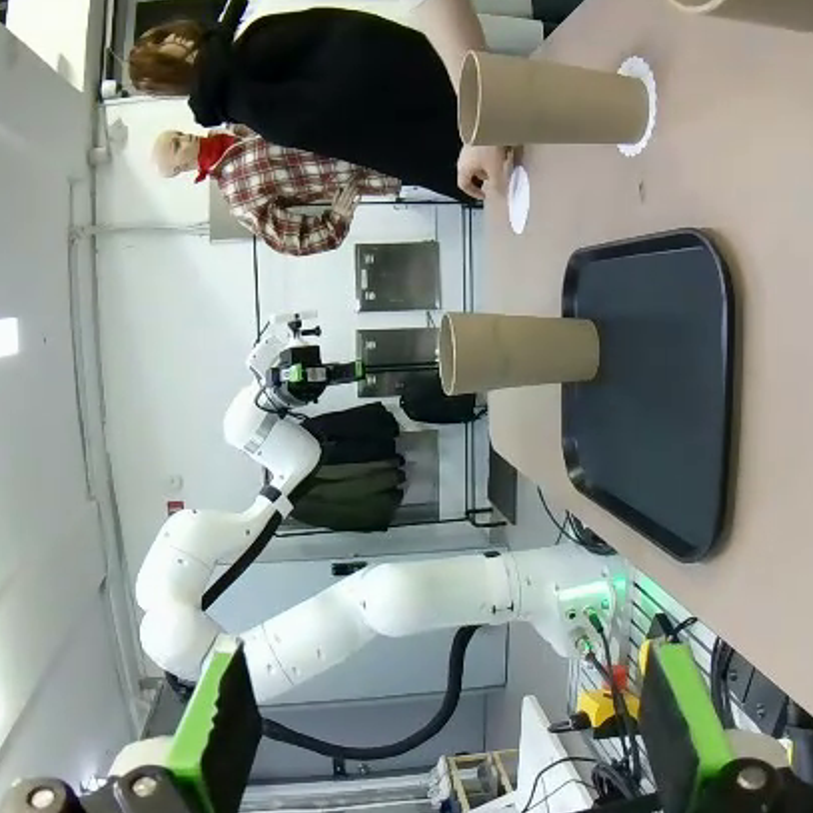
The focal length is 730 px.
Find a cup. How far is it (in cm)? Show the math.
Pixel: (490, 350)
Endpoints: (519, 316), (519, 386)
Size in pixels = 386 - 316 = 70 px
Real size ≈ 6.9 cm
Distance from the camera = focal length * real size / size in pixels = 730 * 6.9 / 70 = 72.0 cm
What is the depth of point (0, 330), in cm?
299.2
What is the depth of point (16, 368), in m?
3.156
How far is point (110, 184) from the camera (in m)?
4.129
